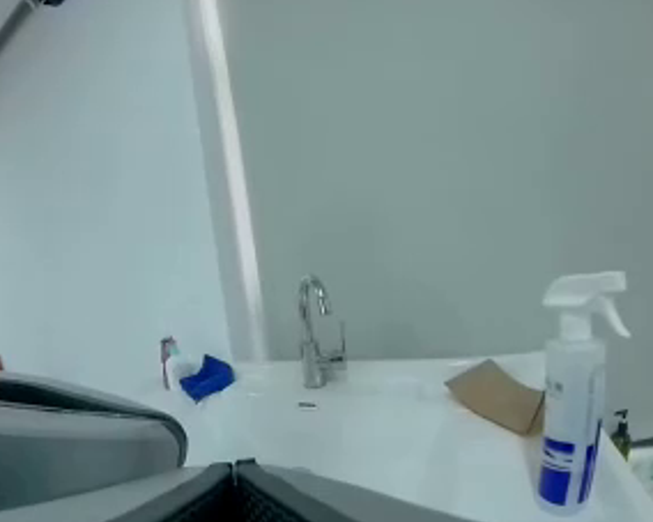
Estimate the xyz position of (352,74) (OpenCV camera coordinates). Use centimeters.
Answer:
(9.2, -53.1, 95.4)

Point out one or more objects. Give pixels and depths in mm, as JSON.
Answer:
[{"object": "white desk", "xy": [421, 435], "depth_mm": 550}, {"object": "faucet", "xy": [313, 332], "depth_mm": 761}]

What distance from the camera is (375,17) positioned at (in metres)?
0.93

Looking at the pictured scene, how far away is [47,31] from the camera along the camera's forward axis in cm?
118.1

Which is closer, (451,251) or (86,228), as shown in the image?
(451,251)

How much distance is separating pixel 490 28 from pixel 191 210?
963mm

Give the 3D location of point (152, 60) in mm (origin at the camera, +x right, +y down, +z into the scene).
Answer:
(-537, -684, 968)

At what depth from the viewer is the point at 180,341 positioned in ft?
3.15

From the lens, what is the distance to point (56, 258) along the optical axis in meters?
1.17

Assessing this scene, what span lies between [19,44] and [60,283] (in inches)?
57.28

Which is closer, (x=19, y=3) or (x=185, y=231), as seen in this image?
(x=185, y=231)

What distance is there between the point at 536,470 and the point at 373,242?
0.67 m

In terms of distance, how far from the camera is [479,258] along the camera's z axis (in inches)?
34.88

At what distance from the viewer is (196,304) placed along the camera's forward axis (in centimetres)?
93.8

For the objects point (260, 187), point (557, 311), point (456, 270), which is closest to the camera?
point (557, 311)

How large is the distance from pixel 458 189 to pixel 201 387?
0.83 meters

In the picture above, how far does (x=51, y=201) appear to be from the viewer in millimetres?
1168

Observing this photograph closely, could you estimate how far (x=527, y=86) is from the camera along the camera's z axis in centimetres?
82.8
